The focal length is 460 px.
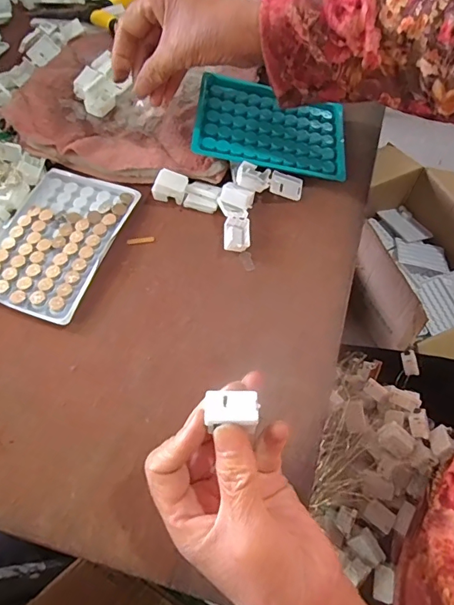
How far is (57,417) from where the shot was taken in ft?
1.05

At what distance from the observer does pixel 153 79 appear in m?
0.36

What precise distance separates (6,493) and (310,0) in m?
0.38

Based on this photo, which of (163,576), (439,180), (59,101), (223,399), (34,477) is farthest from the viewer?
(439,180)

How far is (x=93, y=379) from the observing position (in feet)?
1.08

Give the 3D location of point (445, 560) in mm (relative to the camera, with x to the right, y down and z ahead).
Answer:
(129, 152, 268)

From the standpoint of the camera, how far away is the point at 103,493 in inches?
11.63

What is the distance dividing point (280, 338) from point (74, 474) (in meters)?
0.16

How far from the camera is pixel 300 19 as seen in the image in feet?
0.98

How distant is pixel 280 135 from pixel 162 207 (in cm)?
12.0

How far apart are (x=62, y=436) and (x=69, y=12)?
1.451ft

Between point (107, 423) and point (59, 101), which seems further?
point (59, 101)

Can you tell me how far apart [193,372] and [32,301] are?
13.5 cm

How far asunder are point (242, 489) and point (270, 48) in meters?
0.29

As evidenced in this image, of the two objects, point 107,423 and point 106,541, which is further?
point 107,423

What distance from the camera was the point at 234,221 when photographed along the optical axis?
36.4 centimetres

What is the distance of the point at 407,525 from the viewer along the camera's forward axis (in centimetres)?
37.7

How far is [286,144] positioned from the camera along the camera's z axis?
39.0 cm

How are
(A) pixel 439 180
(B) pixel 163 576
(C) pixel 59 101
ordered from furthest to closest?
1. (A) pixel 439 180
2. (C) pixel 59 101
3. (B) pixel 163 576

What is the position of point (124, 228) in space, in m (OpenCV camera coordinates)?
(-0.084, -0.061, 0.380)

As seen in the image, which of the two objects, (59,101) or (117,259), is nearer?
(117,259)

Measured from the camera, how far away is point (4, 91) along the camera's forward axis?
0.41 m

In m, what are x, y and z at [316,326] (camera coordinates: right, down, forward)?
(0.065, 0.017, 0.331)
